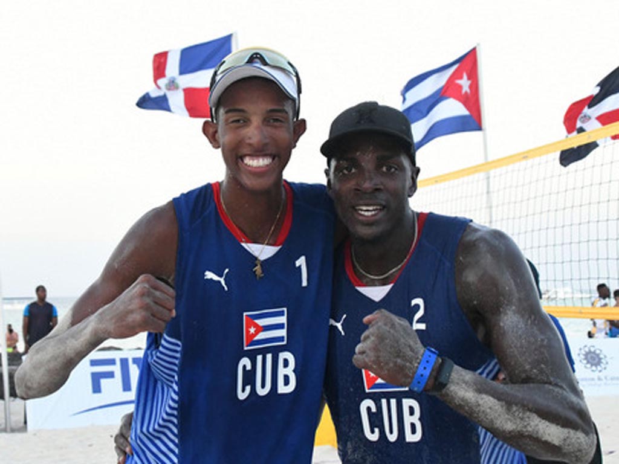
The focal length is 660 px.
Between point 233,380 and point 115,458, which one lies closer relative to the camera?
point 233,380

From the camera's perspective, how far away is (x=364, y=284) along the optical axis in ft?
8.31

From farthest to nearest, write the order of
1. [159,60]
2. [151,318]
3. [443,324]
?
1. [159,60]
2. [443,324]
3. [151,318]

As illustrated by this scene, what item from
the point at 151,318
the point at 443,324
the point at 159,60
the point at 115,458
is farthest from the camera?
the point at 159,60

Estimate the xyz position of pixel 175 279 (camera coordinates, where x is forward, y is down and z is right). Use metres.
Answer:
(2.44, 0.18, -0.50)

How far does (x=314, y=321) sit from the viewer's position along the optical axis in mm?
2514

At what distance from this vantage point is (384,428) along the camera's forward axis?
243 cm

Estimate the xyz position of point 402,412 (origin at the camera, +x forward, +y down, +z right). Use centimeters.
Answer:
(240, 66, 34)

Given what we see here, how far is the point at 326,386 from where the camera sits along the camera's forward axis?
2619 millimetres

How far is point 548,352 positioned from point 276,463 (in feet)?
3.45

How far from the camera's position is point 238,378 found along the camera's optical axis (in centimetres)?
242

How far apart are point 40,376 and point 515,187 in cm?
579

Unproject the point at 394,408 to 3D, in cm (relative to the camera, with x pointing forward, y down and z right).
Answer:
(241, 65, 31)

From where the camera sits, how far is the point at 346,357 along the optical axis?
2.53 metres

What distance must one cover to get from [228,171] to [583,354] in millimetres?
8475

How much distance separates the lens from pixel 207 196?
8.54 feet

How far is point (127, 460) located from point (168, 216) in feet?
3.54

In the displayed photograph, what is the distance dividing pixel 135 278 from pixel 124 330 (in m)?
0.46

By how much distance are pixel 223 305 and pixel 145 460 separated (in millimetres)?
750

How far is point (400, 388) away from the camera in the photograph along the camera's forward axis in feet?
7.90

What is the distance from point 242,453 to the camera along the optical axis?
94.7 inches

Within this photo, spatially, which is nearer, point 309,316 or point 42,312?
point 309,316
